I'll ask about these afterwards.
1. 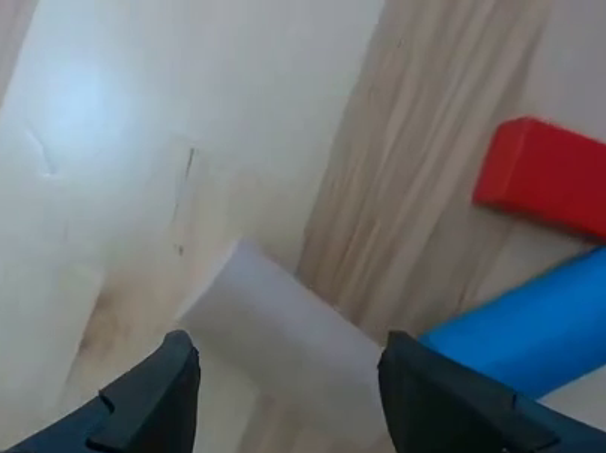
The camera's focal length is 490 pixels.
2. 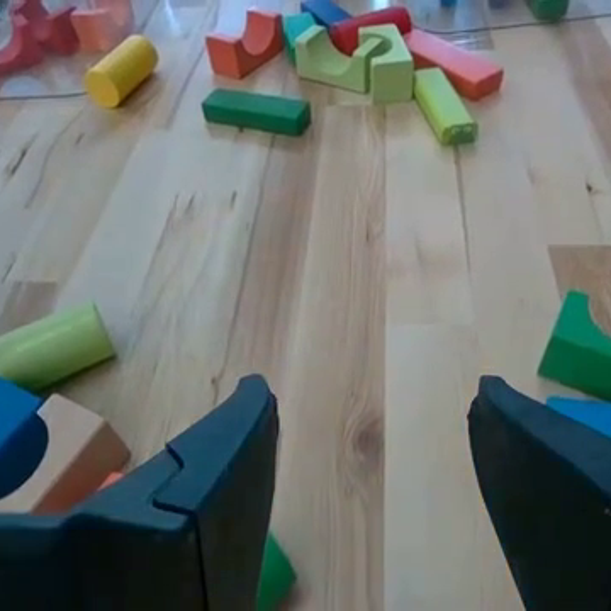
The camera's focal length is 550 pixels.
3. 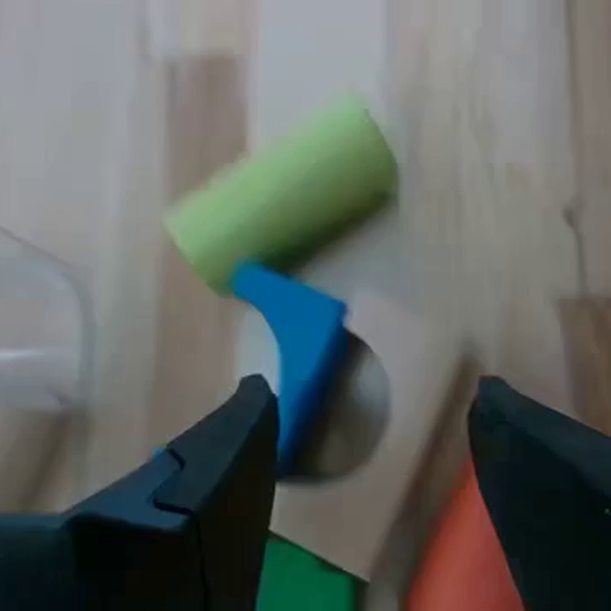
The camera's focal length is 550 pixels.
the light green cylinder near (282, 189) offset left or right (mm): 20 to the left
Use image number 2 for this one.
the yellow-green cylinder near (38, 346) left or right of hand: left
